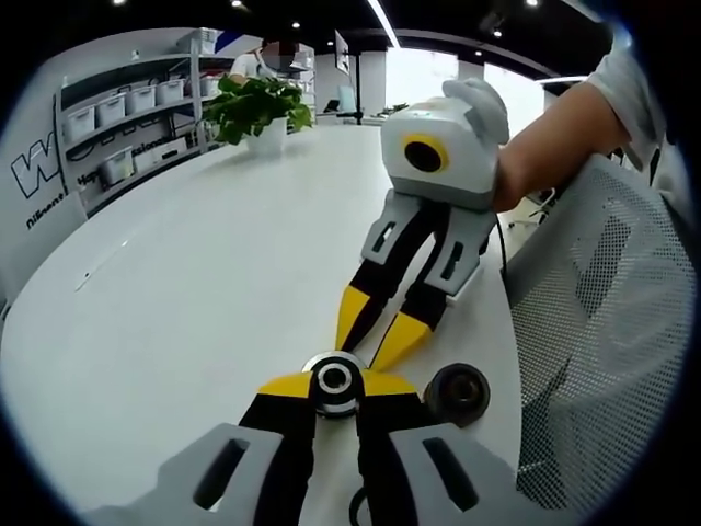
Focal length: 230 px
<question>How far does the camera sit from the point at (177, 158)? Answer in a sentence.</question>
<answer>The point at (177, 158) sits about 164.8 cm away.</answer>
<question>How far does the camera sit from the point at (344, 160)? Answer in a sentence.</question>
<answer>The point at (344, 160) sits about 57.3 cm away.</answer>
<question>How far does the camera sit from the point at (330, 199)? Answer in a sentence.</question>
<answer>The point at (330, 199) sits about 36.0 cm away.</answer>
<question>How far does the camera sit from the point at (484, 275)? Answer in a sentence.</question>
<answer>The point at (484, 275) sits about 22.0 cm away.</answer>
